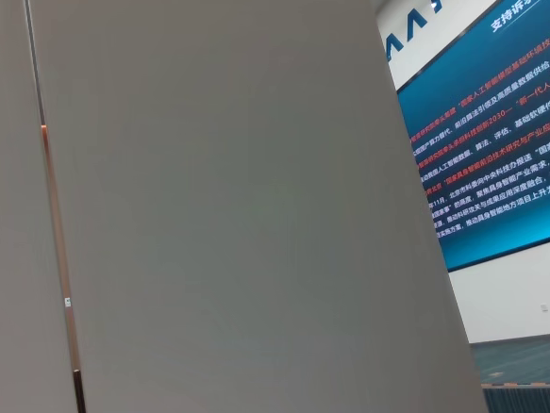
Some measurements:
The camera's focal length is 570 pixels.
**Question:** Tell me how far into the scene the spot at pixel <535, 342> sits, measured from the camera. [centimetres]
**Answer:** Looks like 453.9cm.

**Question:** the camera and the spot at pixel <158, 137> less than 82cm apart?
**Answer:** Yes.

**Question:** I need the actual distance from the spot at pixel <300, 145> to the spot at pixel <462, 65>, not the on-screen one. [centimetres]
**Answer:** I get 516.0cm.

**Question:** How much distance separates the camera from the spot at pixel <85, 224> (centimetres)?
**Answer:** Somewhere near 48.6cm.

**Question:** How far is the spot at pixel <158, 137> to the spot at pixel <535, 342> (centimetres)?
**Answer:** 468.2cm or so.

